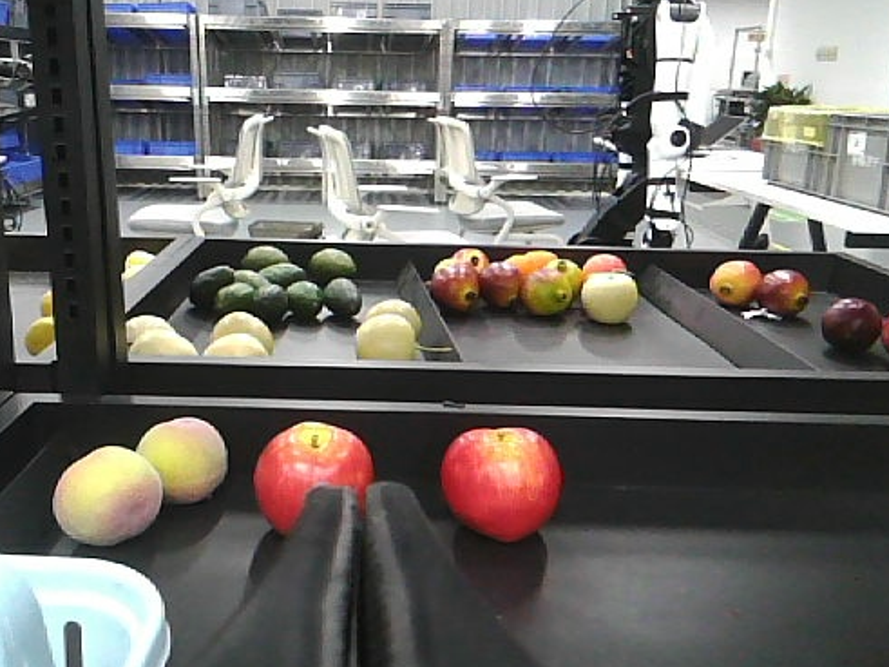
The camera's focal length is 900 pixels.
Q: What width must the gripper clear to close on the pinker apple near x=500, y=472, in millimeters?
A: About 95 mm
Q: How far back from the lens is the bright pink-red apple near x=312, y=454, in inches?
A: About 27.6 in
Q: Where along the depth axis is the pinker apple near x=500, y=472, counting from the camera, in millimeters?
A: About 702 mm
